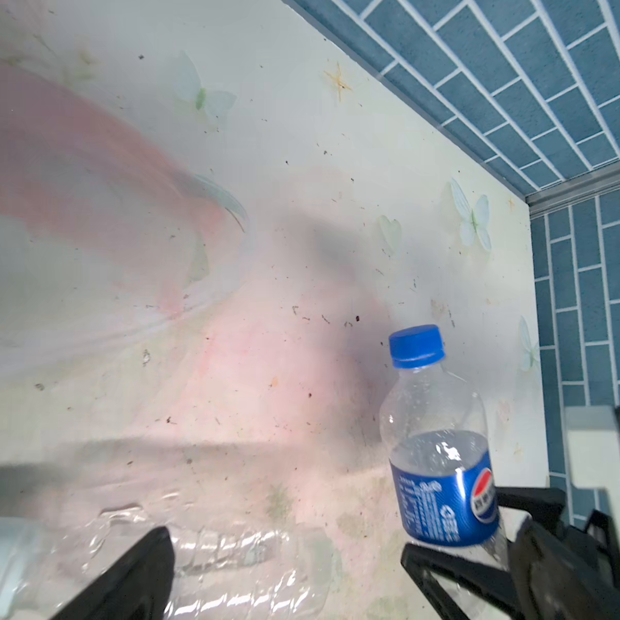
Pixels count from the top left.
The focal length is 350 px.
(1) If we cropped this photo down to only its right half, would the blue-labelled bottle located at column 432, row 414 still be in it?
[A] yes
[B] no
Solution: A
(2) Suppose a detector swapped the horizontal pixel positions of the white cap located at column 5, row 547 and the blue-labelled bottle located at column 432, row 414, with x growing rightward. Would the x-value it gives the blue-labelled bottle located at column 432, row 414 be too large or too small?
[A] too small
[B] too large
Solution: A
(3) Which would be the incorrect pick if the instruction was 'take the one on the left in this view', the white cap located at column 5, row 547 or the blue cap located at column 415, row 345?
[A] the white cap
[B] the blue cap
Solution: B
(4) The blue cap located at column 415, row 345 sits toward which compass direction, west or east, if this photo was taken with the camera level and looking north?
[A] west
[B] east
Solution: B
